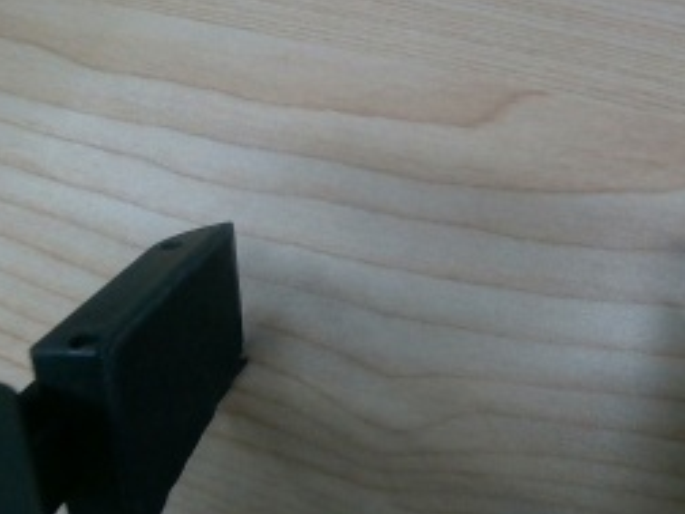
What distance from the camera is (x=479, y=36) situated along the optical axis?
13.0 cm

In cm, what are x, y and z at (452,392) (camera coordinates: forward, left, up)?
(9.8, -1.9, -2.3)

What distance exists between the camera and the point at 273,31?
0.138m

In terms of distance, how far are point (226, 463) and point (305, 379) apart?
0.058 ft

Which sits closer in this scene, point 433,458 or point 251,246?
point 433,458

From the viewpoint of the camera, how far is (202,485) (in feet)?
0.320

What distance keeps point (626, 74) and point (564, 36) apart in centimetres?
1.7

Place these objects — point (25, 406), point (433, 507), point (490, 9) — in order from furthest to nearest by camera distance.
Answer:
point (490, 9) > point (433, 507) > point (25, 406)

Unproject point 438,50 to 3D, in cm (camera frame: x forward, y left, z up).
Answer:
(13.0, -2.2, 4.7)

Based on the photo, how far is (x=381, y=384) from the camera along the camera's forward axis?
0.100m

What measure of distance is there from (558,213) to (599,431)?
0.040 metres

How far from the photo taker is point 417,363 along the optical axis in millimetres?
101

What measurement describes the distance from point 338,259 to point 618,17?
0.087 m

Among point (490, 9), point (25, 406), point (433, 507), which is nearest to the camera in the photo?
point (25, 406)

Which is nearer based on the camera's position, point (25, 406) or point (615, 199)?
point (25, 406)

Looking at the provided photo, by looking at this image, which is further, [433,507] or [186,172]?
[186,172]

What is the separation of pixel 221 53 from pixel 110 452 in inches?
3.83

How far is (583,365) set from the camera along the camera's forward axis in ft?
0.317

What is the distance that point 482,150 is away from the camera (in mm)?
117

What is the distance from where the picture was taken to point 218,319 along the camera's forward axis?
0.278ft

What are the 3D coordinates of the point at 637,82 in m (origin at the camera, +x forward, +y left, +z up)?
(0.120, -0.064, 0.038)

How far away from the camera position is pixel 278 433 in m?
0.099
